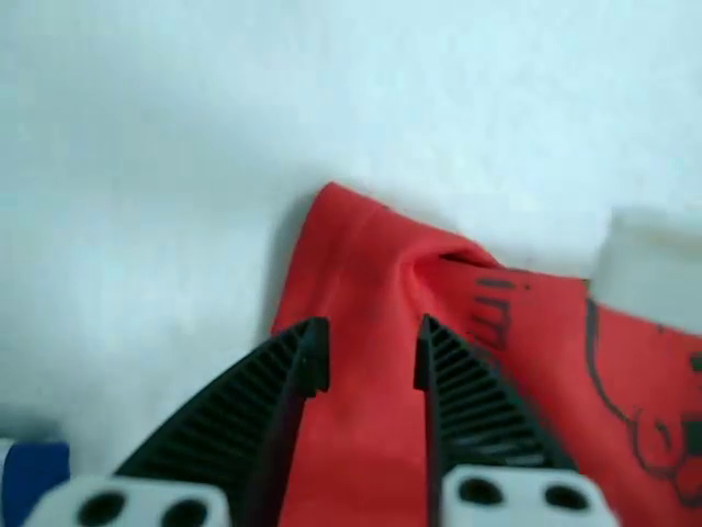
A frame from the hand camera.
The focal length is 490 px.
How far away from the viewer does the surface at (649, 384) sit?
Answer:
19 cm.
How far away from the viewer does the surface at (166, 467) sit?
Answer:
8 cm.
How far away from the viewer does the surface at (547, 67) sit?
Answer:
17 cm.
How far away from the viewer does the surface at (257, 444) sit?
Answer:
9 cm.
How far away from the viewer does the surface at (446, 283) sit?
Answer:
18 cm.
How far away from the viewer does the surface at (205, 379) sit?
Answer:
19 cm.
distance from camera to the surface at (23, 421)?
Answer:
19 cm.
